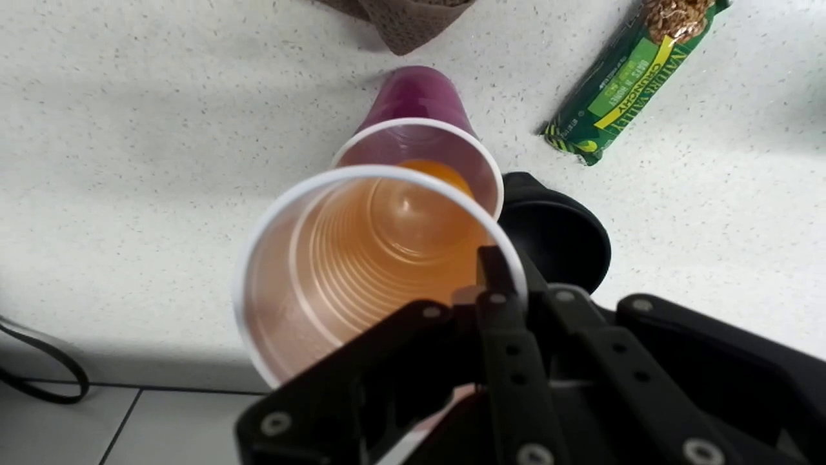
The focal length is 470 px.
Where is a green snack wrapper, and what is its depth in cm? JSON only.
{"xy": [658, 37], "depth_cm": 28.4}
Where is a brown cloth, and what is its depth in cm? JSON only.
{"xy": [408, 21], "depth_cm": 26.2}
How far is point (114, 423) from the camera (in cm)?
53.8
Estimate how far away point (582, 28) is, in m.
0.304
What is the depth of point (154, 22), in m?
0.313
